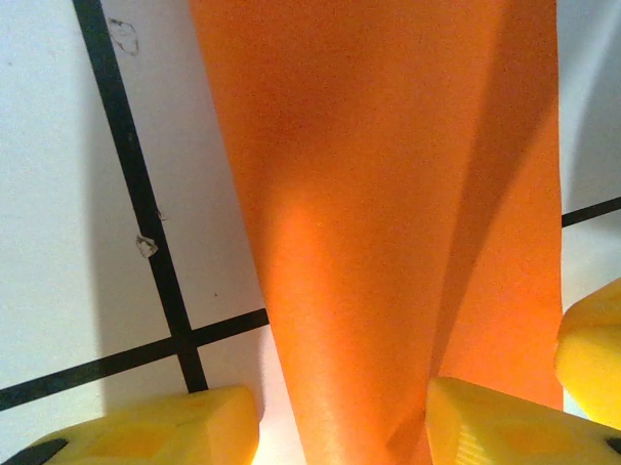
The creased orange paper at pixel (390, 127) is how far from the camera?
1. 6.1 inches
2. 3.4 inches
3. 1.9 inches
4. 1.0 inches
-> 2.
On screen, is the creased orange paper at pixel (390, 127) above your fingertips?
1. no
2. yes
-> 2.
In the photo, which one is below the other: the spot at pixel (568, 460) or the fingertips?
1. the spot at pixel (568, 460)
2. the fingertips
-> 1.
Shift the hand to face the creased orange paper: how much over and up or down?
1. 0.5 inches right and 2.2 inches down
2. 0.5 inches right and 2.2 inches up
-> 2.
